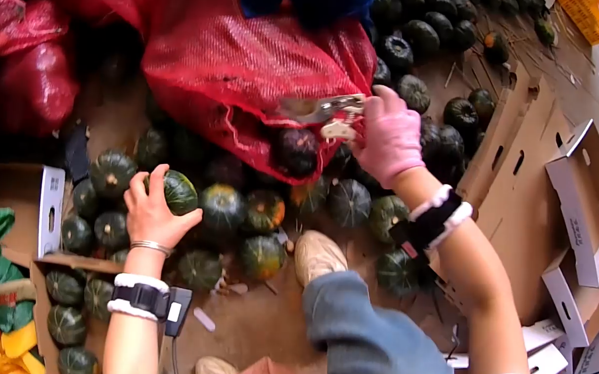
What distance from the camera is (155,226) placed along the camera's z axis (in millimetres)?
382

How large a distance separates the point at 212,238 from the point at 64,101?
0.45 metres

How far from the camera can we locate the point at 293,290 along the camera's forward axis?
2.067 ft

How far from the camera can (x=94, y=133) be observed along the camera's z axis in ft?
2.05

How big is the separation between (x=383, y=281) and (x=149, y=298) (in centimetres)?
48.2

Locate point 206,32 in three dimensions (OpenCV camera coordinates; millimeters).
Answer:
(-157, -298, 501)

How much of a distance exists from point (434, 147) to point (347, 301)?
1.257 feet

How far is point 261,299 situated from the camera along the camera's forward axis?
0.62 m

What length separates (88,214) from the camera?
557 millimetres

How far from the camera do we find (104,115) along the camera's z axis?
0.63 metres

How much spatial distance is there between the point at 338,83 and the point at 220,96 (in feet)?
0.64

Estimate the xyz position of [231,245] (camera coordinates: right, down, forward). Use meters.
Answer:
(-0.142, 0.124, 0.618)

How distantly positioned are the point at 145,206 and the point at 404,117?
0.38 metres

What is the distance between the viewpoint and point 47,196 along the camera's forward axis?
530 mm

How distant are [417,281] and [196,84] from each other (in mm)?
602

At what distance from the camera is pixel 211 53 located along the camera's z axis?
19.61 inches

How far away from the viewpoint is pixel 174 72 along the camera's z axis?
50.0 cm

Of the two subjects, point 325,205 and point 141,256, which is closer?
point 141,256

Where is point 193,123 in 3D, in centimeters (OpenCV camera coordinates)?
(-19.4, -12.3, 53.7)
